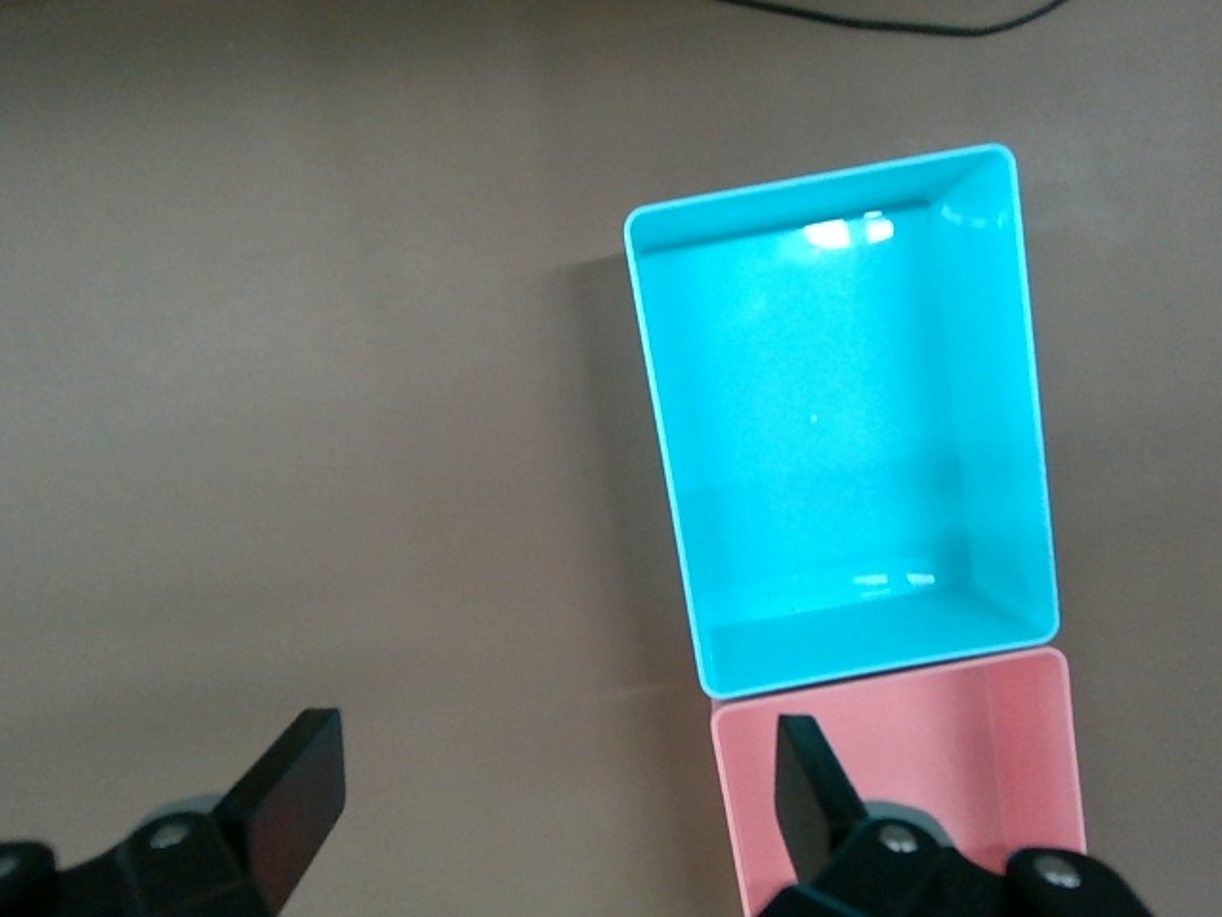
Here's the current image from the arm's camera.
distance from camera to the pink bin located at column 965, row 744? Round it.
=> Approximately 59 centimetres
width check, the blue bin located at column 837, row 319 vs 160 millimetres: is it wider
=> Yep
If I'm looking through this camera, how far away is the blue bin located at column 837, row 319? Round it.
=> Approximately 55 centimetres
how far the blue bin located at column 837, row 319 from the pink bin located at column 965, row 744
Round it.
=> Approximately 36 centimetres
